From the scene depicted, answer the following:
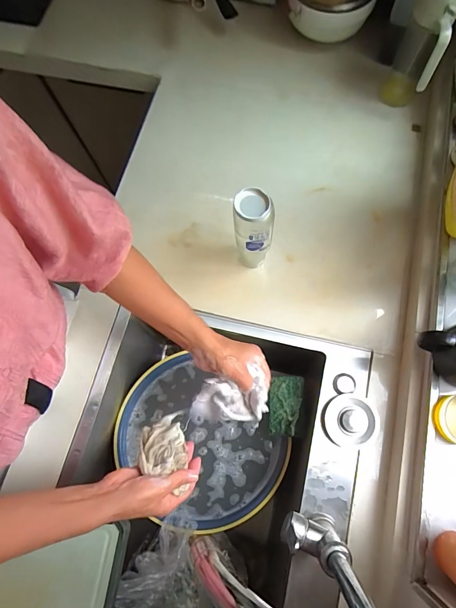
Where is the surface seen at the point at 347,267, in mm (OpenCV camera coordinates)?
(227, -66, 605)

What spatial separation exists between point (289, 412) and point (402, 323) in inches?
10.00

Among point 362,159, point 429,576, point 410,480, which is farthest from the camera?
point 362,159

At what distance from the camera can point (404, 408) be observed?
51.9cm

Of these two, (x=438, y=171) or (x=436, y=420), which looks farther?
(x=438, y=171)

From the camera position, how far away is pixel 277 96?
750mm

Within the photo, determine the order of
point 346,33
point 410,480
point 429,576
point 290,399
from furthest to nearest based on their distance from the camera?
point 346,33 > point 290,399 > point 410,480 > point 429,576

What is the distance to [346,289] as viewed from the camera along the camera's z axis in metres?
0.593

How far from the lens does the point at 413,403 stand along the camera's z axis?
506 millimetres

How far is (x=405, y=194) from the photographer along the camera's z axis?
0.706m

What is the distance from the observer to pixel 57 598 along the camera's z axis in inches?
18.07

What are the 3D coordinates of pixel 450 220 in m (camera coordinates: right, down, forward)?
(0.366, -0.136, 0.518)

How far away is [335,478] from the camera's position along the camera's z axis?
49.0 centimetres

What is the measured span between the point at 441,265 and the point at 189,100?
0.619 meters

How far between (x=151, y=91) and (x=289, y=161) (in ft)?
1.281

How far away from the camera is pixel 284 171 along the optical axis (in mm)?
671

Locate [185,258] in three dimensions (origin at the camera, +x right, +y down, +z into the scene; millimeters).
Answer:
(-73, -83, 641)

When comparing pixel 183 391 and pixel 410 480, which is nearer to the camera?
pixel 410 480

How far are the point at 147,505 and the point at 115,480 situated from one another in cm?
5.1

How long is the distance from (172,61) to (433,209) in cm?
65.7

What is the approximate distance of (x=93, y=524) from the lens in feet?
1.266

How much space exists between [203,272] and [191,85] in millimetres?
437

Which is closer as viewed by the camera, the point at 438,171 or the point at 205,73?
the point at 438,171
